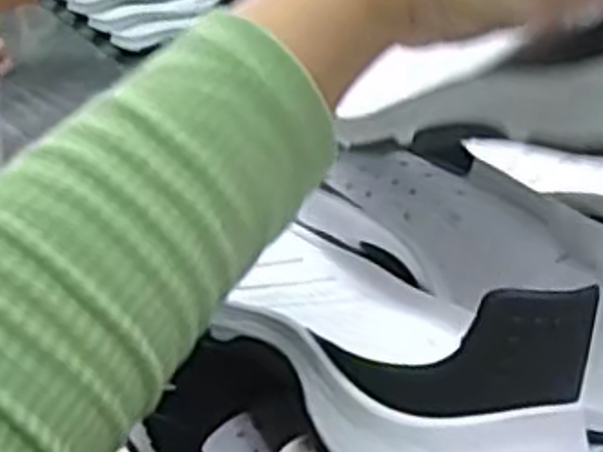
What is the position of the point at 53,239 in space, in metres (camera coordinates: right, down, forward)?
(-0.059, 0.003, 0.272)

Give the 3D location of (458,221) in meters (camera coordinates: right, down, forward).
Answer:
(0.067, -0.002, 0.453)

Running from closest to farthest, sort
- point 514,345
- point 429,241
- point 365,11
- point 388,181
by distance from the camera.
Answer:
point 514,345
point 365,11
point 429,241
point 388,181

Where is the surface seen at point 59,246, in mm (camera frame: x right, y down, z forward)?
(-57, 5, 272)

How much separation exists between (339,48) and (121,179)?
0.081 meters

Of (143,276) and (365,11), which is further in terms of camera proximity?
(365,11)

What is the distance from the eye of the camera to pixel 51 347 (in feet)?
0.888

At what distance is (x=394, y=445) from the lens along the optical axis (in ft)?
0.942

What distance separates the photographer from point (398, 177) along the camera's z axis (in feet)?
1.628

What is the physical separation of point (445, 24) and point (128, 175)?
0.112 m

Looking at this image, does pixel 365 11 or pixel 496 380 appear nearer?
pixel 496 380

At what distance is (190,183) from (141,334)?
4.1 centimetres

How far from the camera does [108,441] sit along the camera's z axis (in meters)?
0.293

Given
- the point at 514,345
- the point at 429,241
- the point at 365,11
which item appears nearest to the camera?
the point at 514,345

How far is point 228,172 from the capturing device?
0.298m

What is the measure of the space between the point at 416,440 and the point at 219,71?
11.3 centimetres

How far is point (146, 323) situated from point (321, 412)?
64 mm

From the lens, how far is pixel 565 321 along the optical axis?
0.916ft

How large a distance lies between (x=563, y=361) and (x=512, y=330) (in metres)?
0.026

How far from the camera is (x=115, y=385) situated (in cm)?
28.4

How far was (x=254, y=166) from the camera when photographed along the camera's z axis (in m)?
0.303

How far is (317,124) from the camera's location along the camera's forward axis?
0.312 m

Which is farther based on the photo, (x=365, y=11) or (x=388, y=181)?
(x=388, y=181)
